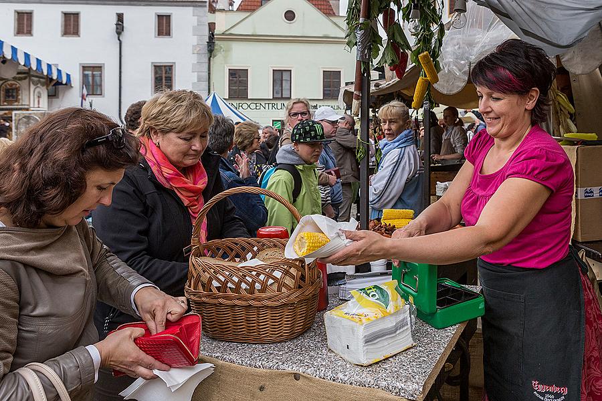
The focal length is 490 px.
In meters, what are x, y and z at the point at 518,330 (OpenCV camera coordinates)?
(0.81, 0.48, 1.82)

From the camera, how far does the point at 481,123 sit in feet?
37.9

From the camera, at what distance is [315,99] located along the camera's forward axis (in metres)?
25.2

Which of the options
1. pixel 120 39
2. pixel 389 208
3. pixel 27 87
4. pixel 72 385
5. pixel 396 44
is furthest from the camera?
pixel 120 39

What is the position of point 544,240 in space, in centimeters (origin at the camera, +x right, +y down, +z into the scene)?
(89, 14, 179)

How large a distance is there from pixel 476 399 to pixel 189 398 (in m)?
2.12

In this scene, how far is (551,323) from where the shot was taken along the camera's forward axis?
1.78 m

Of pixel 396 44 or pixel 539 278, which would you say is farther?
pixel 396 44

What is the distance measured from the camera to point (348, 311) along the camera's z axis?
5.06 ft

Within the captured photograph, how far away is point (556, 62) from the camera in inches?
166

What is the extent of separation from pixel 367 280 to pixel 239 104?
2338cm

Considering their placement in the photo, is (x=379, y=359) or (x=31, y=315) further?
(x=379, y=359)

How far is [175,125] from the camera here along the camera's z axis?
7.00ft

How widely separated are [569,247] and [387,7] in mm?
1438

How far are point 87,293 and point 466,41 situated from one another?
12.7 ft

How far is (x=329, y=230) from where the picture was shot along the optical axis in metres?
1.53

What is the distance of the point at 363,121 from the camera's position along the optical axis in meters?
2.62

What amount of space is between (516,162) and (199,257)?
1175mm

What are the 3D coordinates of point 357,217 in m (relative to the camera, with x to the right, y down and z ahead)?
(0.86, 0.26, 7.48)

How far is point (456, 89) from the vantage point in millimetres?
4434

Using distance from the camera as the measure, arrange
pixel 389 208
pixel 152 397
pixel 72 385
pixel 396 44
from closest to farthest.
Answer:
1. pixel 72 385
2. pixel 152 397
3. pixel 396 44
4. pixel 389 208

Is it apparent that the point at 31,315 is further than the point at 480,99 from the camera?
No

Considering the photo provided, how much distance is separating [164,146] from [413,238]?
46.7 inches
